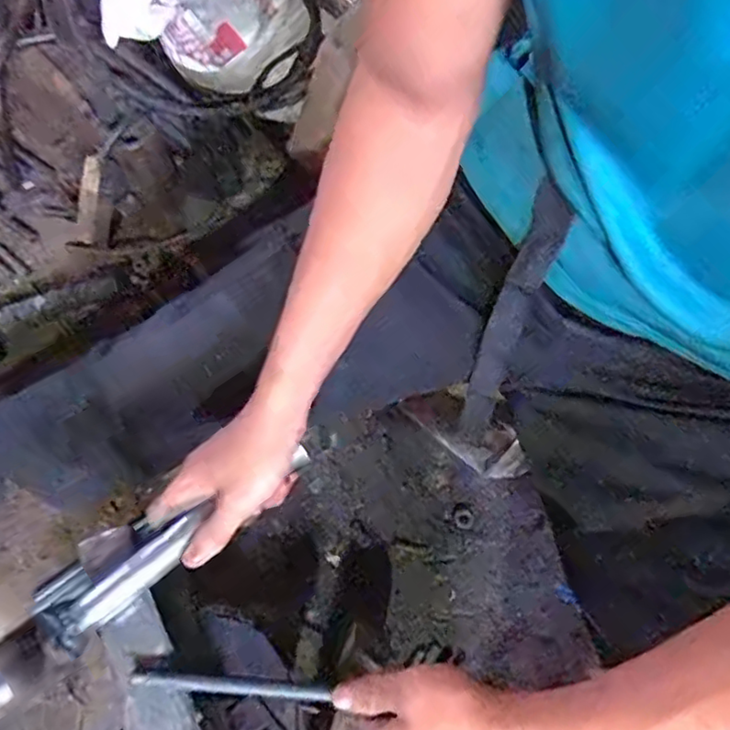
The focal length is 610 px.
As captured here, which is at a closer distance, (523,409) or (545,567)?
(523,409)

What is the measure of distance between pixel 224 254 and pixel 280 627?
541mm

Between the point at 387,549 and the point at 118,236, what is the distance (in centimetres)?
64.9

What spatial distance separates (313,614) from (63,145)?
0.828 m

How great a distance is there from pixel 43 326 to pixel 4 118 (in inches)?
14.86

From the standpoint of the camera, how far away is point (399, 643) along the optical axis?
0.794 m

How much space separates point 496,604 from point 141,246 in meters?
0.734

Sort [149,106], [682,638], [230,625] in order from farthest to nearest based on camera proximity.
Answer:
[149,106]
[230,625]
[682,638]

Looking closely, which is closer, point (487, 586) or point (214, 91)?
point (487, 586)

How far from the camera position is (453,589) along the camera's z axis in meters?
0.824

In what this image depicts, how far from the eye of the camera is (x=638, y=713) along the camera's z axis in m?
0.332

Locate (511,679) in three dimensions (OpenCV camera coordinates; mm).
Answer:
(180, 383, 759)

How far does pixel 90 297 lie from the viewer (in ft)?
3.110

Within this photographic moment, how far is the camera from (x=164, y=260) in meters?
0.936

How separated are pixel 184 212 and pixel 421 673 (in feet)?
2.377

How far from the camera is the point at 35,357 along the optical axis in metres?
0.922

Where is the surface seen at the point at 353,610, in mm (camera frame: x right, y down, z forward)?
(-12, 317, 815)

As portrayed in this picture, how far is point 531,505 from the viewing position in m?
0.856

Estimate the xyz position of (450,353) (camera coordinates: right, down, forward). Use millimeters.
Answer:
(128, -17, 897)

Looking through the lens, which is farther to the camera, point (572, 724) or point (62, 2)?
point (62, 2)

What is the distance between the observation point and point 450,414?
2.920 ft

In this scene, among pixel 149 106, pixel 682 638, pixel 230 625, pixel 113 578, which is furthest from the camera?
pixel 149 106

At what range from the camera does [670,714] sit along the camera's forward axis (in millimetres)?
320
